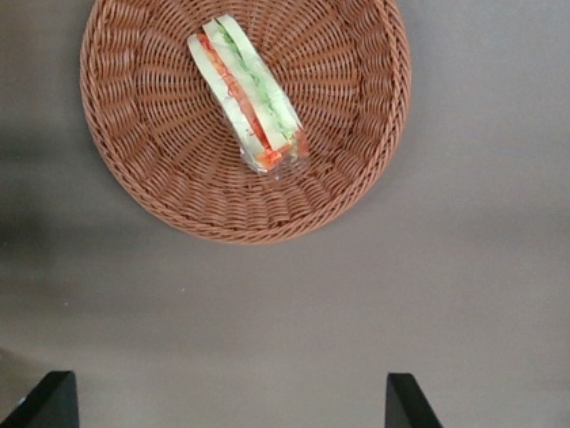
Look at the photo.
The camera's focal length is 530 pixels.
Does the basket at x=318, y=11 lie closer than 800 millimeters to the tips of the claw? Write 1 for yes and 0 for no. 1
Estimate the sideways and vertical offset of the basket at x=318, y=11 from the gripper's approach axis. right by 54 millimeters and up by 181 millimeters
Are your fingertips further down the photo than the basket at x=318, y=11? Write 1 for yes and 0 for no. 1
